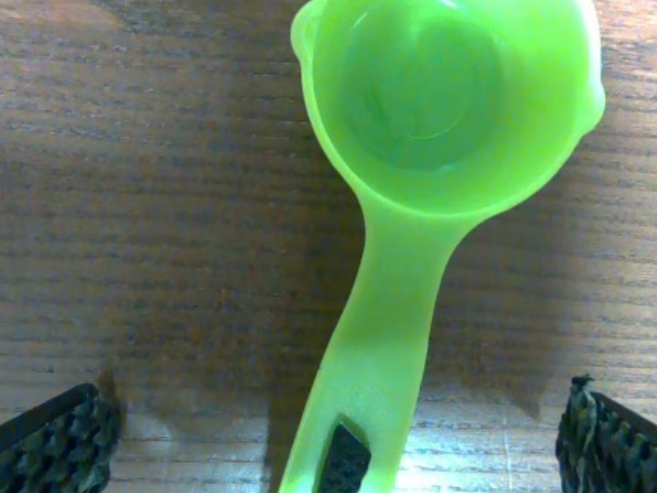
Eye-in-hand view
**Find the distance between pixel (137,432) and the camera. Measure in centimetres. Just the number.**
9.9

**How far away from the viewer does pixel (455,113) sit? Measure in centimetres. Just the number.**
9.6

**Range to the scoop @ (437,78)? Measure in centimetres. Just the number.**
9.5

